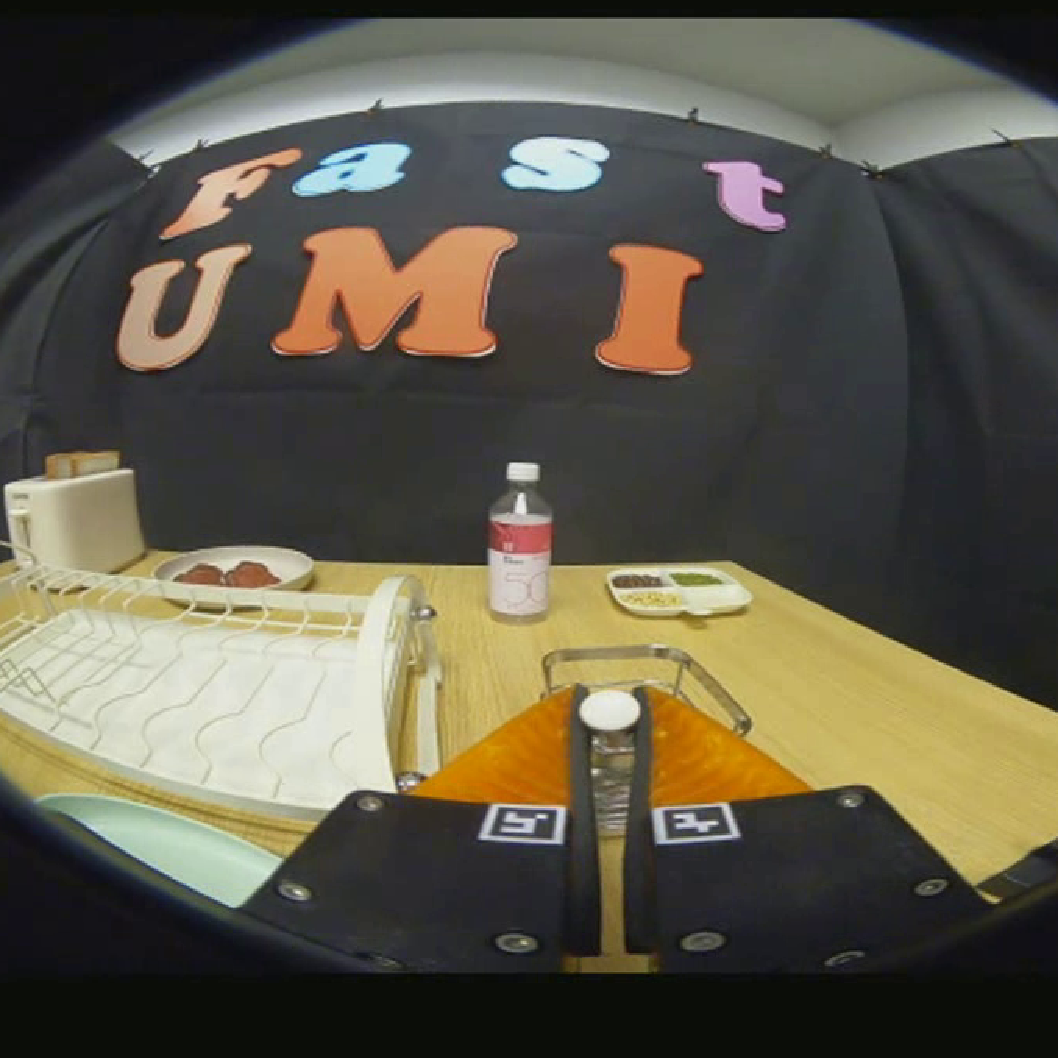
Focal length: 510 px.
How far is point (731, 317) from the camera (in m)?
0.746
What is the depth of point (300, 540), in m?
0.663
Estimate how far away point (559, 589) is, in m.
0.644
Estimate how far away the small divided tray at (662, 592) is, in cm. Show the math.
Physical size ~ 17.1 cm
Edges: (609, 590), (748, 590)
Size in pixels = 748 - 609 = 139 px
Distance = focal length * physical size / size in pixels = 510 * 17.1 / 139 = 62.7 cm
